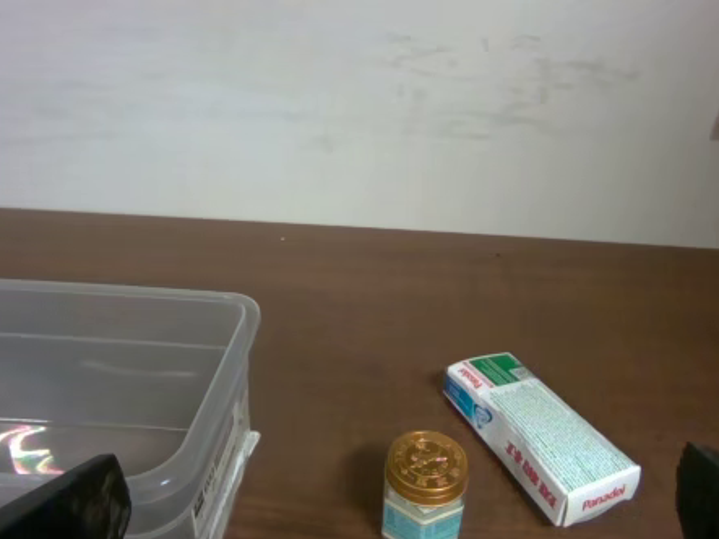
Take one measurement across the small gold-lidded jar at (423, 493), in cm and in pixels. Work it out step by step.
Actual size ≈ 3.7 cm
Opposite edges: (386, 492), (464, 495)
Size in the image = √((464 − 386)² + (495 − 492)²) = 78 px
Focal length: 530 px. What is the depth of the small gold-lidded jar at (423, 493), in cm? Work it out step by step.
Distance = focal length × actual size / size in the image = 530 × 3.7 / 78 = 25.1 cm
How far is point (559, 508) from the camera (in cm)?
27.2
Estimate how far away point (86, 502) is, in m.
0.08
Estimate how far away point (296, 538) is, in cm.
27.1
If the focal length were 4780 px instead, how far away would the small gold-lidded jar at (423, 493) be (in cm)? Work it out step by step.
Distance = focal length × actual size / size in the image = 4780 × 3.7 / 78 = 226.7 cm
